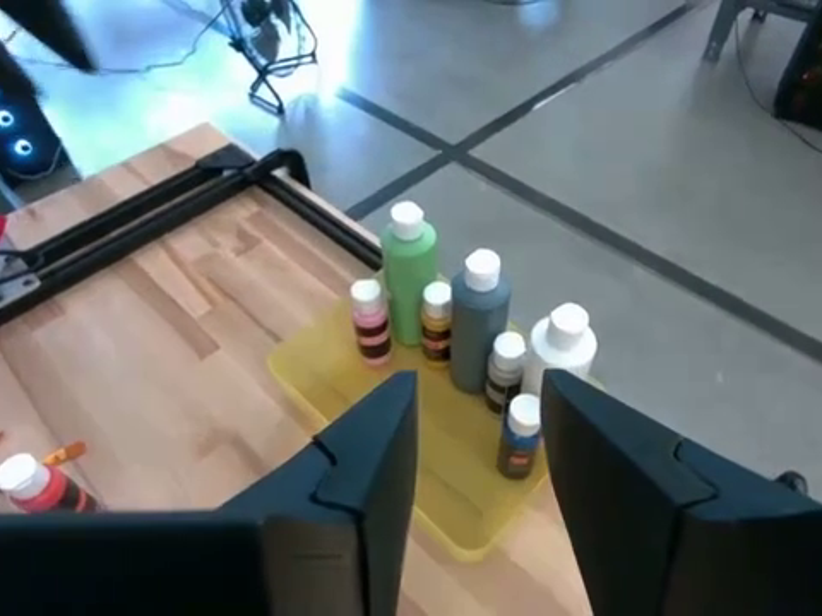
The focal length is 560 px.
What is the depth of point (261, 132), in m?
2.341
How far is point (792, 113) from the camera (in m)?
2.329
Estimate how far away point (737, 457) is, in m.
1.387
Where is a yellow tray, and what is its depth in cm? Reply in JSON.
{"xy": [470, 498], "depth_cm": 48.1}
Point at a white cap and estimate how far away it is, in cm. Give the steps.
Position in the image: (482, 262)
Endpoints: (482, 248), (482, 291)
Apparent span = 291 - 248 = 43 px
Real span ≈ 3.4 cm
Depth = focal length × real span / apparent span = 560 × 3.4 / 43 = 44.3 cm
